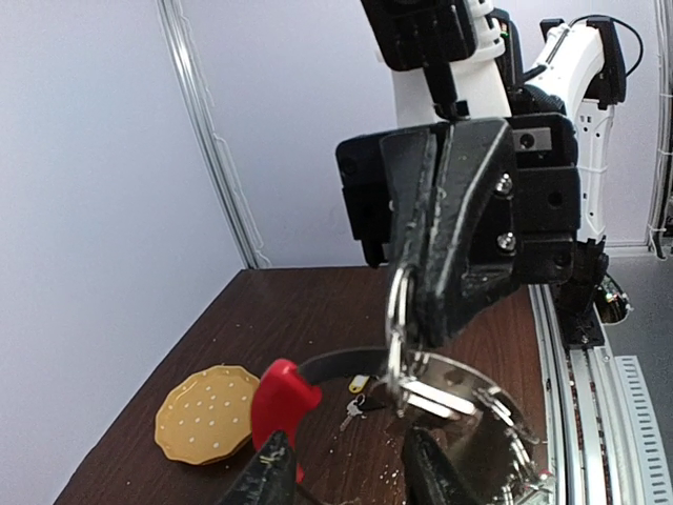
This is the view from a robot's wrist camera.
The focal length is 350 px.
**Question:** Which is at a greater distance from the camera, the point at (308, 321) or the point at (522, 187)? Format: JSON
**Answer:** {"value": "point at (308, 321)"}

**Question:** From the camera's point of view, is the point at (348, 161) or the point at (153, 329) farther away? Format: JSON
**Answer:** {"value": "point at (153, 329)"}

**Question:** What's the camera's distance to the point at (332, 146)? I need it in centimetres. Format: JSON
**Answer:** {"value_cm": 74}

